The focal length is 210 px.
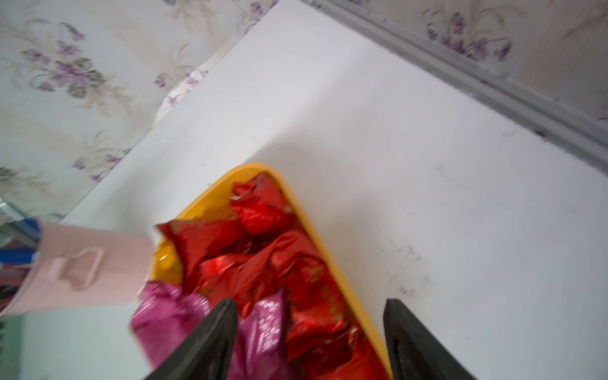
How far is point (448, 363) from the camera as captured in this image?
0.205 ft

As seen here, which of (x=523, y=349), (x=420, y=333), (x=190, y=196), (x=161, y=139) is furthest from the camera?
(x=161, y=139)

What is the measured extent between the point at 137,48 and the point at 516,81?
0.562 meters

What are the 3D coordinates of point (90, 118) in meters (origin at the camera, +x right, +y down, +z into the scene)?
(-0.397, -0.122, 0.394)

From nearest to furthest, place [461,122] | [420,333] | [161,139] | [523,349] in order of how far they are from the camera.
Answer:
[420,333] → [523,349] → [461,122] → [161,139]

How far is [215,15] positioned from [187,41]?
2.65 inches

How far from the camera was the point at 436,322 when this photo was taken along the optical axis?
173 millimetres

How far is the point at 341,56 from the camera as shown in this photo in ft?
0.981

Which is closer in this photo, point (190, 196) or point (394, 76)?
point (394, 76)

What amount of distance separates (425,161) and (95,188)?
0.584 metres

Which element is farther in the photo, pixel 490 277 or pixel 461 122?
pixel 461 122

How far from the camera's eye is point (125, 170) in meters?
0.412

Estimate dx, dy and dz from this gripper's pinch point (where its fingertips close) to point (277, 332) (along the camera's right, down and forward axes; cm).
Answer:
(-2.0, 4.7, 6.0)

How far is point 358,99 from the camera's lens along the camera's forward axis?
267 millimetres

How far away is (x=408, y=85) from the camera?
249mm

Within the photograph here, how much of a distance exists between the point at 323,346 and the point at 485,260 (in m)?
0.146

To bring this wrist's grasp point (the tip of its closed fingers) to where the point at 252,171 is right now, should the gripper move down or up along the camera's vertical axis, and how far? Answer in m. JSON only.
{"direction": "up", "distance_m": 0.067}

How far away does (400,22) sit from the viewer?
1.109 feet

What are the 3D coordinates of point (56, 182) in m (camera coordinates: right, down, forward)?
(-0.502, -0.012, 0.430)

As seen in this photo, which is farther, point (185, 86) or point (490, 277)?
point (185, 86)

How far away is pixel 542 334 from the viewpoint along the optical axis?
0.151 meters

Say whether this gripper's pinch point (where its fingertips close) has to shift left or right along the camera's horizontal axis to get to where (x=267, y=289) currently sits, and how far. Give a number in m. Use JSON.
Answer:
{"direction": "left", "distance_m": 0.029}

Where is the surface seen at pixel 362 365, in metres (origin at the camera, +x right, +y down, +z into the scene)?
(0.040, 0.114, 0.148)

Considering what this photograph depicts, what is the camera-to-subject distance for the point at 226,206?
219 mm

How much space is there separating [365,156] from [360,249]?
0.312ft

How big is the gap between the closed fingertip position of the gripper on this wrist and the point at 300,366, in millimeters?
99

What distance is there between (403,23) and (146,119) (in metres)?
0.510
